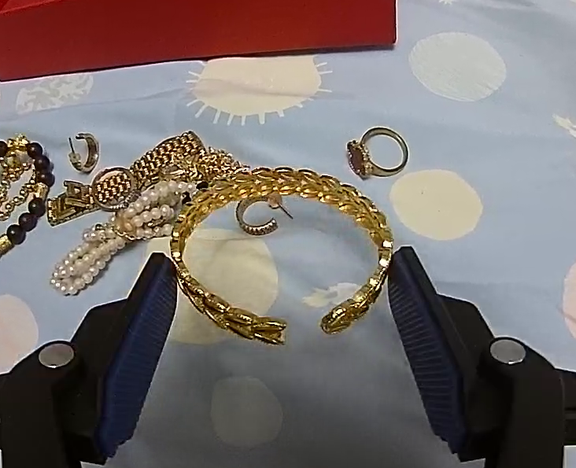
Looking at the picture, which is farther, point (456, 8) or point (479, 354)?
point (456, 8)

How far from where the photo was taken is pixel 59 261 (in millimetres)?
184

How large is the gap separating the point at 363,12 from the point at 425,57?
0.038m

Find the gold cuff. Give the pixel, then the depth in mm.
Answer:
[278, 245], 176 mm

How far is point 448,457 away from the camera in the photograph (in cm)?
13.1

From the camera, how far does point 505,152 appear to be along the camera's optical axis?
180 mm

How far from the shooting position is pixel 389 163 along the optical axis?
18.6cm

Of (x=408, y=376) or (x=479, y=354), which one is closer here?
(x=479, y=354)

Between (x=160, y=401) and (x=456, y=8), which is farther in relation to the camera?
(x=456, y=8)

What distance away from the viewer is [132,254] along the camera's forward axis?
0.181 meters

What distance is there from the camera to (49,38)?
221 millimetres

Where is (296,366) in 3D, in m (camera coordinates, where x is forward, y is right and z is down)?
(0.152, 0.003, 0.043)

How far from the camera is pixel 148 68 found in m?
0.235

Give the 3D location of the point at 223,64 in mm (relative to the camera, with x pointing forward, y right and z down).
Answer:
(227, -32, -83)

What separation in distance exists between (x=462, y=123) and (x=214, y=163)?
105 millimetres

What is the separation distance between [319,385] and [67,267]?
105mm

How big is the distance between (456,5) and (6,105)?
26.1cm

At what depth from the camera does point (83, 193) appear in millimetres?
195
